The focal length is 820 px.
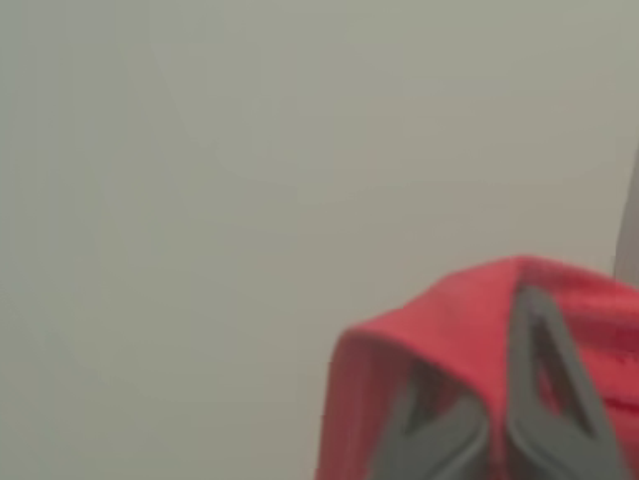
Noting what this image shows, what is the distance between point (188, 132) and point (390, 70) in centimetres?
7.7

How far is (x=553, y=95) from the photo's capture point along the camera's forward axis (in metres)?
0.308

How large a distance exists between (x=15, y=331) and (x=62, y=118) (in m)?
0.084

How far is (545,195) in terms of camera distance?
319 millimetres

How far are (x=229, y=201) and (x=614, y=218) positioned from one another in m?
0.152

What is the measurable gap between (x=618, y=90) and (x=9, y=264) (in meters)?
0.239

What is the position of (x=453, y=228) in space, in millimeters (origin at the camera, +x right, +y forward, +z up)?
(53, 325, 4)

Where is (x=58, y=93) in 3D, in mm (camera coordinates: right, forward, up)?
(-91, 316, 52)

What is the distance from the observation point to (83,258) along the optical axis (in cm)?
33.3

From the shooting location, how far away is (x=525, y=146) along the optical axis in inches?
12.38

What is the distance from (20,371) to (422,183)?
16.9cm

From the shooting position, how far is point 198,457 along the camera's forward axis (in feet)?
1.165

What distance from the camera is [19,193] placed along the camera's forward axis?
327 millimetres

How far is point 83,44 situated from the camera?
1.018 ft

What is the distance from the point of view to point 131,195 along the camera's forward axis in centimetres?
32.5

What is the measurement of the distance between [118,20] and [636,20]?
191 mm

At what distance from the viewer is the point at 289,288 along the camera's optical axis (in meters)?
0.334

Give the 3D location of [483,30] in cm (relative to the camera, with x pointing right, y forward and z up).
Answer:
(6.1, 30.2, 7.9)
